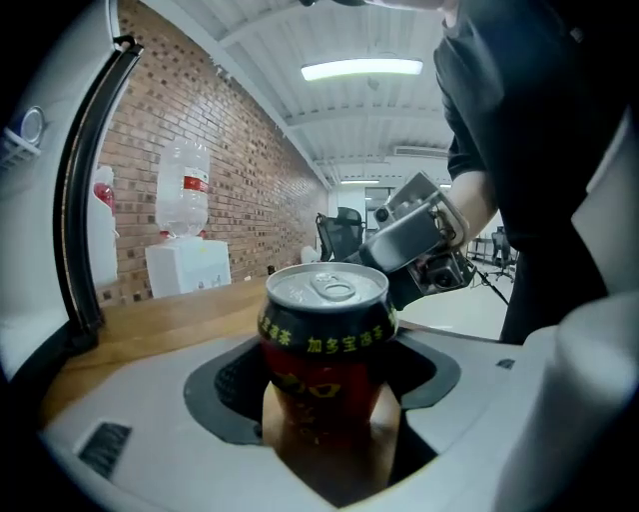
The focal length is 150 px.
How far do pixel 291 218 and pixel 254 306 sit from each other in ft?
7.905

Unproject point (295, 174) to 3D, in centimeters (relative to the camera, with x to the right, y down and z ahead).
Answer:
(-50.1, -147.1, 260.0)

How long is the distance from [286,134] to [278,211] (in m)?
1.365

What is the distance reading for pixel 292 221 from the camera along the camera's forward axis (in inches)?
102.53

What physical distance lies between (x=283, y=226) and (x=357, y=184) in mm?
3684

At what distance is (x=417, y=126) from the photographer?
2.109m

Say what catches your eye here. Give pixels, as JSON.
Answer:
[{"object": "red drink can", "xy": [324, 350]}]

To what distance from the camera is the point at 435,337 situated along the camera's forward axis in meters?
0.068

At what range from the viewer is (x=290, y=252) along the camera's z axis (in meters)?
2.556

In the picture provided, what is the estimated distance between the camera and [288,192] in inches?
93.91

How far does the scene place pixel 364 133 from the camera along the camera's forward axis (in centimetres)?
259.7

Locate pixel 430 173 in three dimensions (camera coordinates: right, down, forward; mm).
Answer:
(3677, -2710, 4110)

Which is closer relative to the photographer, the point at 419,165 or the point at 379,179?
the point at 419,165

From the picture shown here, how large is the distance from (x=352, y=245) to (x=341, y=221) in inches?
10.45

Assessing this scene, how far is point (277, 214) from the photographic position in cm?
208.5

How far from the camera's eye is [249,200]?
1480 mm

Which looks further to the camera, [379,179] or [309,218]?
[379,179]

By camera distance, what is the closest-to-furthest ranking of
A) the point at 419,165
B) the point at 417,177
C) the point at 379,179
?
the point at 417,177
the point at 419,165
the point at 379,179
